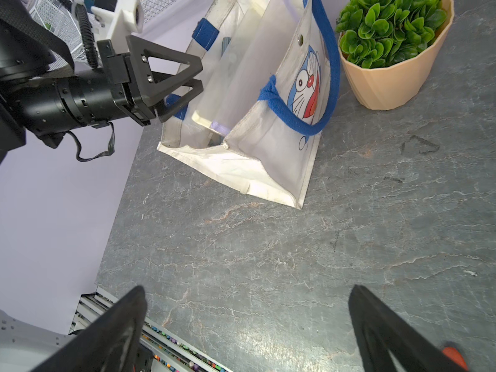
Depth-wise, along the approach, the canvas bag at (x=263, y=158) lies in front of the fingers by 202 millimeters.
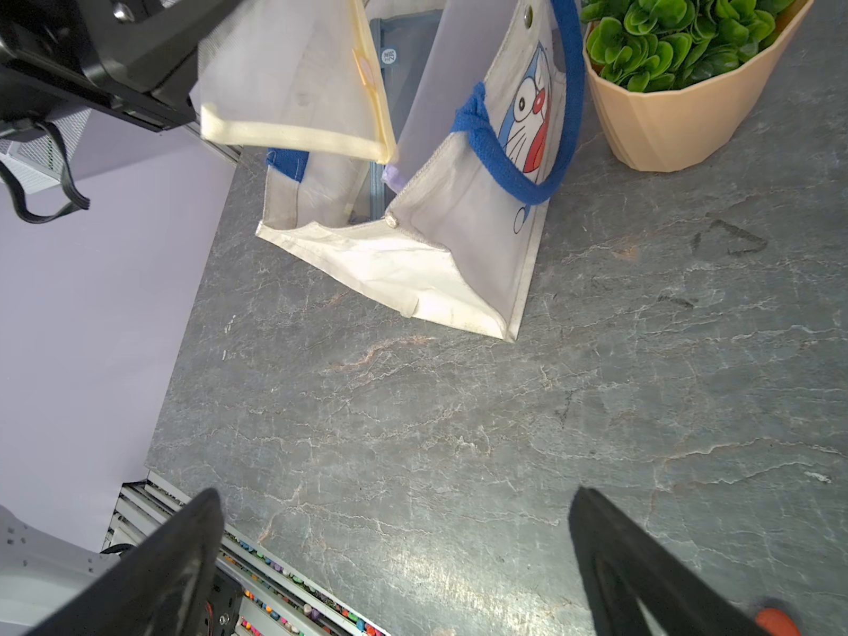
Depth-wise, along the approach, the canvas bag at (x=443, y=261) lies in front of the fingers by 193 millimeters.
